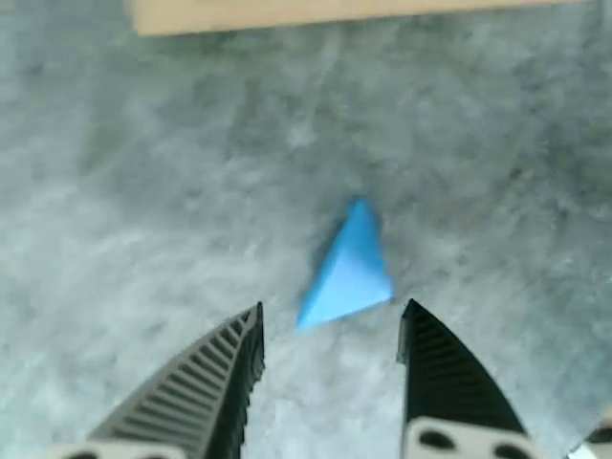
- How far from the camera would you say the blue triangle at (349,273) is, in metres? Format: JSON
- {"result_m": 0.143}
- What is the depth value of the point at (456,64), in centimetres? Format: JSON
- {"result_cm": 12.4}
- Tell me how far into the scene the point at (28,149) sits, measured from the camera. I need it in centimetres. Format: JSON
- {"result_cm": 12.3}
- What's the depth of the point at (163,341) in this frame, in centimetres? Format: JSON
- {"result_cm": 15.6}
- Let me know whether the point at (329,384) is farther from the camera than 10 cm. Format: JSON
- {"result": true}
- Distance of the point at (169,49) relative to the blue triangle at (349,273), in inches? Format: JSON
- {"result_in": 3.3}
